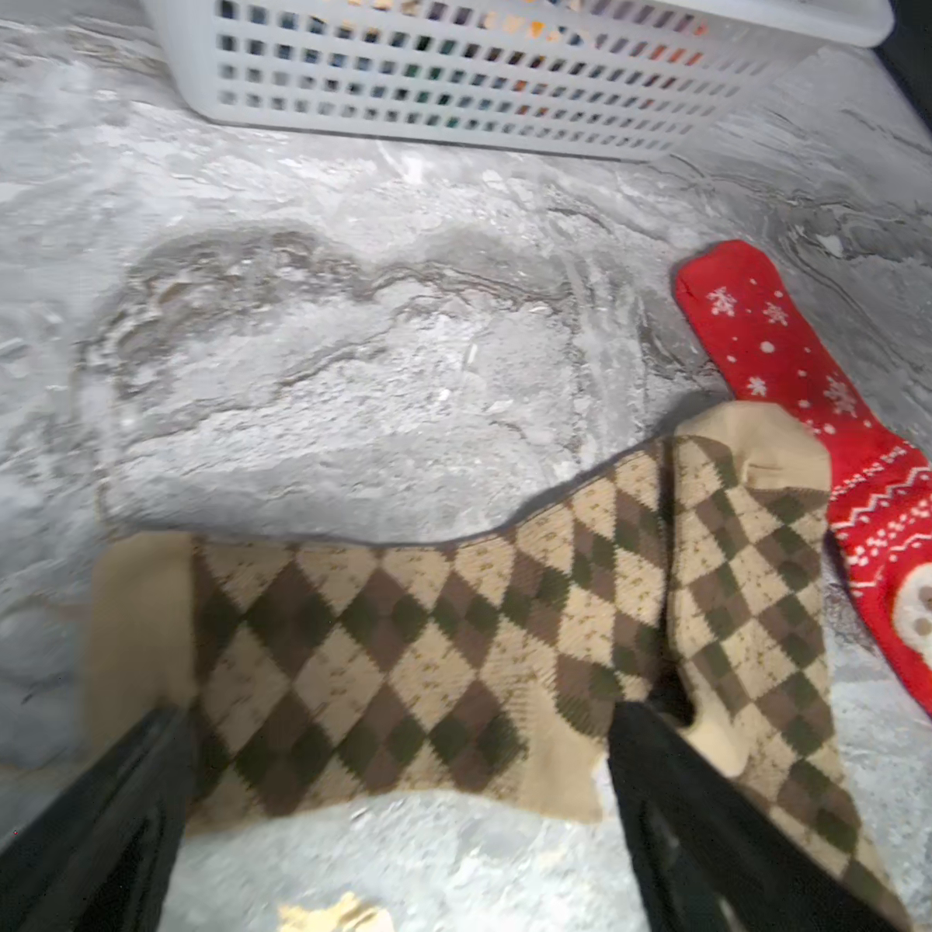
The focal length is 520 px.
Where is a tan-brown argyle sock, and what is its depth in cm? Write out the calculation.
Position in the image: (392, 668)
Edges: (89, 643), (658, 629)
Size in the image = sqrt((658 - 89)**2 + (643 - 629)**2) = 569 px
True size ~ 20.6 cm
Depth = focal length * true size / size in the image = 520 * 20.6 / 569 = 18.8 cm
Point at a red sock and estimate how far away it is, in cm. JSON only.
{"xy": [930, 610], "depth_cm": 24.5}
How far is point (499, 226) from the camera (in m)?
0.269
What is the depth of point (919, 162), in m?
0.431
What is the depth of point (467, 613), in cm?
19.1
